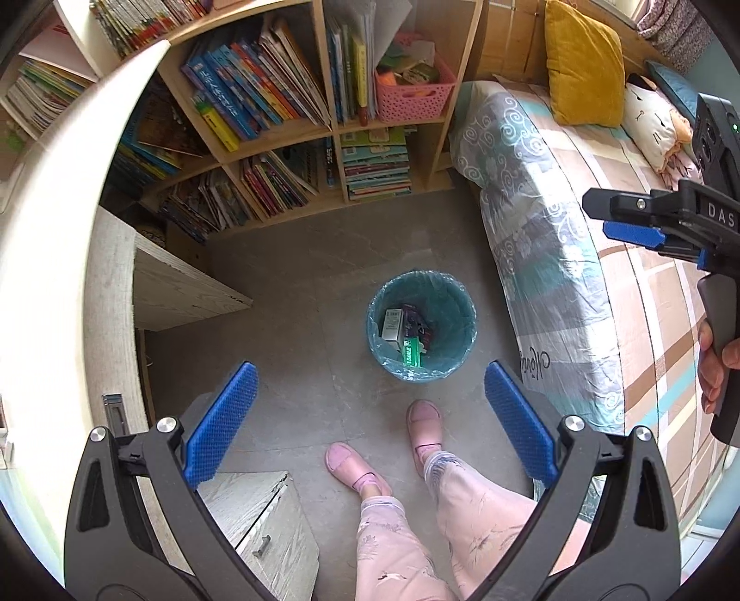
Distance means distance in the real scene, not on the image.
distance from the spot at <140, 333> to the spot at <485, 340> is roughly 120 cm
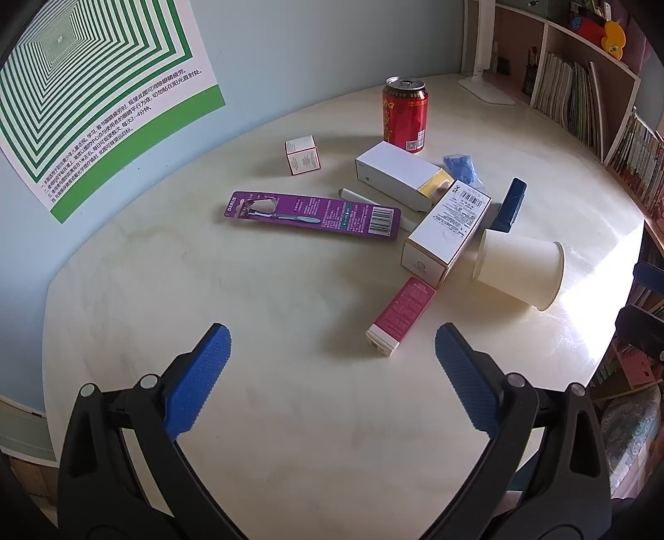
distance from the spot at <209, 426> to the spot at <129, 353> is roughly 16 cm
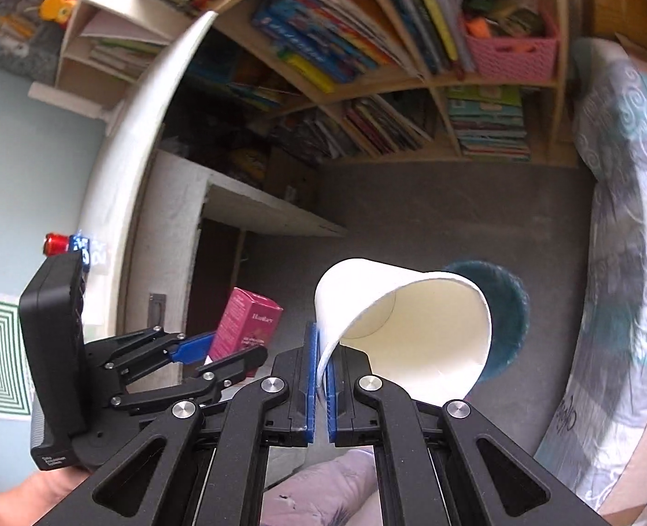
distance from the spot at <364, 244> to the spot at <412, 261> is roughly 18 cm
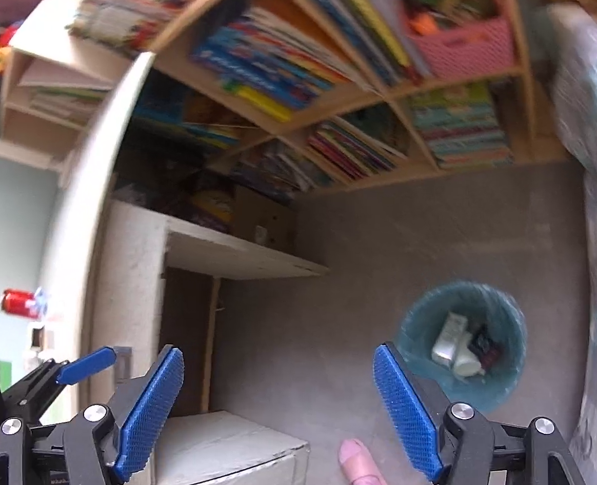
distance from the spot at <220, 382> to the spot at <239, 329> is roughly 25 cm
